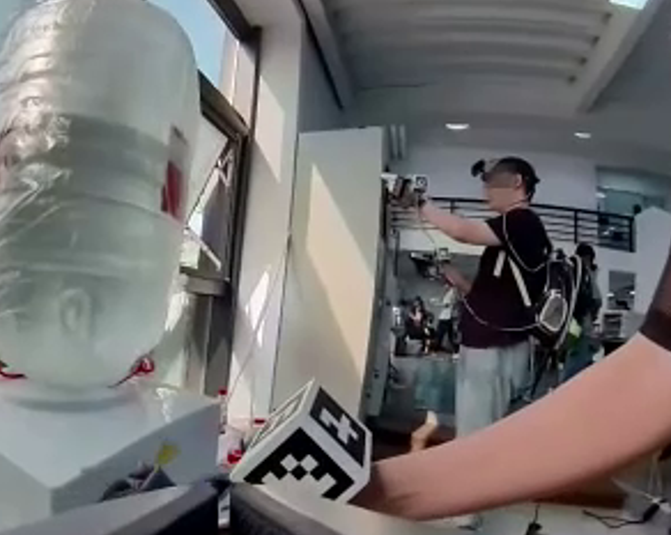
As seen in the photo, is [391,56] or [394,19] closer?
[394,19]

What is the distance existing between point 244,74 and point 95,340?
200.4 centimetres

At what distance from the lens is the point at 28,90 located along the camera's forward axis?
0.233m

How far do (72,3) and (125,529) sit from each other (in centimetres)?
44.6

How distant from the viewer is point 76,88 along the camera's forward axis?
251 millimetres

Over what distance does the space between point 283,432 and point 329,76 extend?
111.31 inches

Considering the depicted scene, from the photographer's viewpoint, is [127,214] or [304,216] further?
[304,216]

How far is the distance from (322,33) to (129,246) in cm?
235.8

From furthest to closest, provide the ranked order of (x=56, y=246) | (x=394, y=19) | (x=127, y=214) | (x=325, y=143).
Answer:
(x=394, y=19) → (x=325, y=143) → (x=127, y=214) → (x=56, y=246)

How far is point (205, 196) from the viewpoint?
5.694ft

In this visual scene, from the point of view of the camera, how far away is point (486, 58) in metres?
2.490

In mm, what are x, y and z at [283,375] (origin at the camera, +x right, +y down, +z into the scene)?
(-232, 517, 1614)

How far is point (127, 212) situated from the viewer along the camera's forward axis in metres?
0.290

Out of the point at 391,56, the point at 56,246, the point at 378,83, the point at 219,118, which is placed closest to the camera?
the point at 56,246

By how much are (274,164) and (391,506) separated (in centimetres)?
172.6

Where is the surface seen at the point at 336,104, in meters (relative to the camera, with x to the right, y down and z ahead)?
(0.056, -1.316, 2.809)

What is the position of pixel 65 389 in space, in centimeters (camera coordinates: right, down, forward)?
(-26.6, 12.2, 26.5)

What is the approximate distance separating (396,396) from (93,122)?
312.6cm

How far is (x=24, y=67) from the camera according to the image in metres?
0.232

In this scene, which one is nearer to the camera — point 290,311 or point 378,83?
point 290,311

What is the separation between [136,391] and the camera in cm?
35.6

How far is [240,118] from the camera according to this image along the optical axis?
1.738 m

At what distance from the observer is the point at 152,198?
32.0 centimetres
